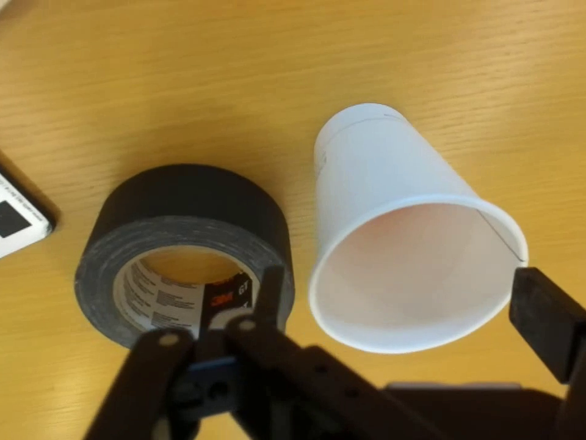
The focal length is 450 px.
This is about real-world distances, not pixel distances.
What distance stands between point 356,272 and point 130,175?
14.0 cm

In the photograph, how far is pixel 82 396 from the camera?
0.399 m

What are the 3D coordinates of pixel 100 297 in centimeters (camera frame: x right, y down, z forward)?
(-10.5, 4.2, 25.1)

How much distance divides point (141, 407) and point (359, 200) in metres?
0.104

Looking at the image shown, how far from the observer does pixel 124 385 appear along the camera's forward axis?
95 mm

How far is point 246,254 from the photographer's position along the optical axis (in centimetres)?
23.9

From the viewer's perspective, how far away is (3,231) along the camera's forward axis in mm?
267

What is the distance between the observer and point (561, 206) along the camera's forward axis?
0.980ft

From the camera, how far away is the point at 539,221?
30.6cm

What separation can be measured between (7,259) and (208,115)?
0.544 ft

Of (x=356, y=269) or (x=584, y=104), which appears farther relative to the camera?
(x=584, y=104)

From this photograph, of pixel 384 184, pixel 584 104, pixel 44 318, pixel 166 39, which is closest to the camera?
pixel 384 184

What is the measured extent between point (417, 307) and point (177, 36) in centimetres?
17.1

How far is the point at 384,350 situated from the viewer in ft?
0.643

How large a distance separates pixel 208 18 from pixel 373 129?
0.304 ft

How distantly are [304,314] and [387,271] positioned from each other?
5.66 inches

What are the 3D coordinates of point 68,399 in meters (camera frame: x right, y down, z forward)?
(-0.194, 0.156, 0.399)

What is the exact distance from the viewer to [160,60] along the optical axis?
22.2 centimetres

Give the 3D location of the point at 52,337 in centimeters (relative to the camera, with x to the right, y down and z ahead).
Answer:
(-17.9, 8.8, 34.4)

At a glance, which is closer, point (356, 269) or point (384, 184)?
point (384, 184)

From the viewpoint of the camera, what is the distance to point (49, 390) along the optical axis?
387 mm

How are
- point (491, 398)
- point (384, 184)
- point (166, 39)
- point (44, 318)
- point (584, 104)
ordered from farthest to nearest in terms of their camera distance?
1. point (44, 318)
2. point (584, 104)
3. point (166, 39)
4. point (384, 184)
5. point (491, 398)

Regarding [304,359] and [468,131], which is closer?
[304,359]
